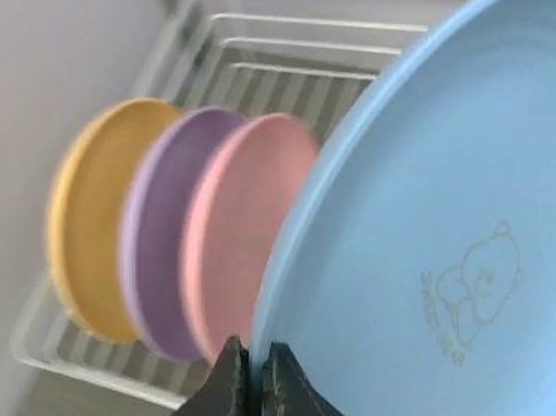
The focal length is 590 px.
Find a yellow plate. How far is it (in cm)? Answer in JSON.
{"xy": [93, 180], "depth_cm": 44.1}
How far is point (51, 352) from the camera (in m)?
0.567
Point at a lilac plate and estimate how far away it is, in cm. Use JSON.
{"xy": [176, 160], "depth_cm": 42.7}
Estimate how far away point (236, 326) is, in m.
0.427
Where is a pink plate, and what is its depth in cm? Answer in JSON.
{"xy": [249, 183], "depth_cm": 43.6}
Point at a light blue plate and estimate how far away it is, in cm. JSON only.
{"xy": [483, 270], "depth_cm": 19.5}
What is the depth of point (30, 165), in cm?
54.0
